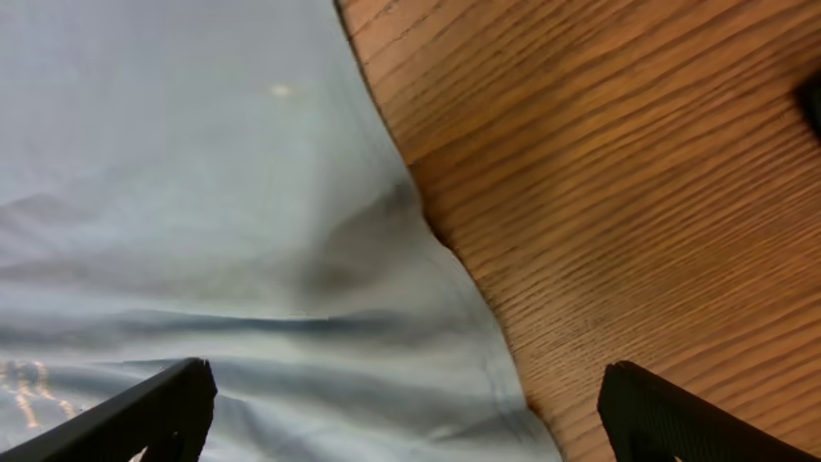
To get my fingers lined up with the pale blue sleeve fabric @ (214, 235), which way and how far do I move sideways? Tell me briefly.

Approximately 95 mm left.

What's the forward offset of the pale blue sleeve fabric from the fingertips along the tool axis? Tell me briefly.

Still 112 mm.

